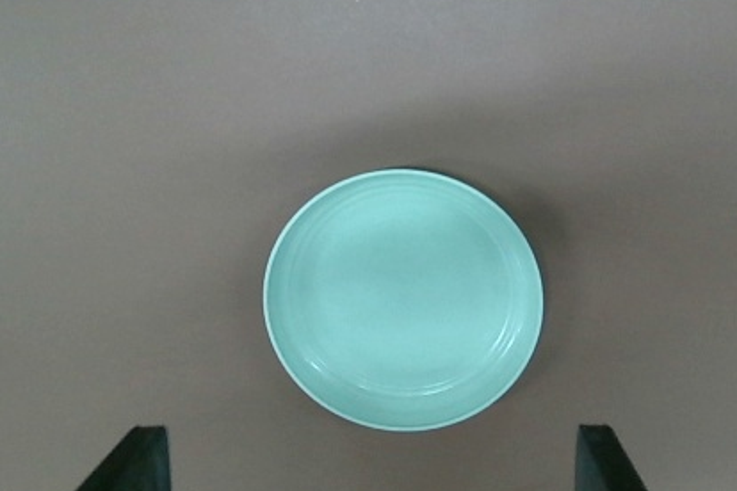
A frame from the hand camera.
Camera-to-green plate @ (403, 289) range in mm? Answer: 501 mm
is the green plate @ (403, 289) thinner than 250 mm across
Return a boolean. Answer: True
